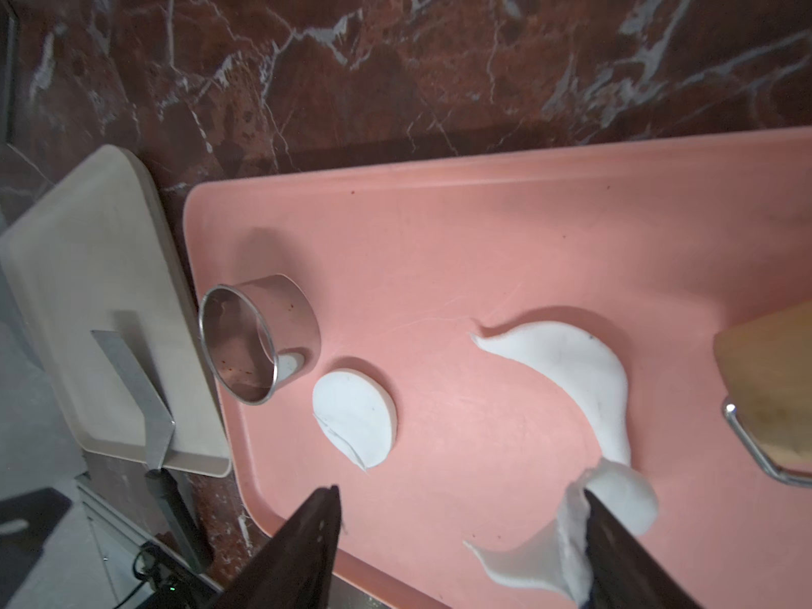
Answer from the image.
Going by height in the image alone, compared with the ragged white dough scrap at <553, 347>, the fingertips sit lower.
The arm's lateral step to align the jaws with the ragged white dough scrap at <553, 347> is 4.5 cm right.
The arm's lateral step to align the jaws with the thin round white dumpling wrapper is 6.2 cm left.
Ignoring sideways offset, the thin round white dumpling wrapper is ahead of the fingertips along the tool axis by 10.3 cm.
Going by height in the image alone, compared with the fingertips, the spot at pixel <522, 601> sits lower.
